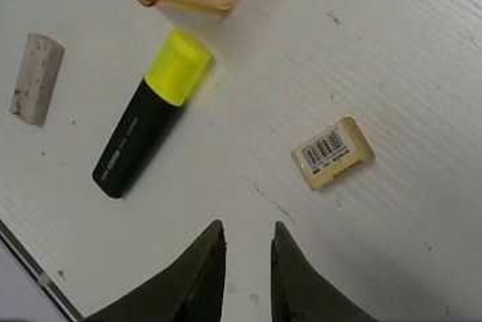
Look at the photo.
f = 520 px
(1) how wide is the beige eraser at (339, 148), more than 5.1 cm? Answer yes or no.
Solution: No.
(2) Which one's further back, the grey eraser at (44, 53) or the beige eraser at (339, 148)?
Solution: The grey eraser.
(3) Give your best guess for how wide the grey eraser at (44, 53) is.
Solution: Approximately 2.3 cm.
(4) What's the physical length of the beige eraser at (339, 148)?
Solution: Approximately 3.4 cm.
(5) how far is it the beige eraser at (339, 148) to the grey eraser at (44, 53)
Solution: Approximately 19.5 cm.
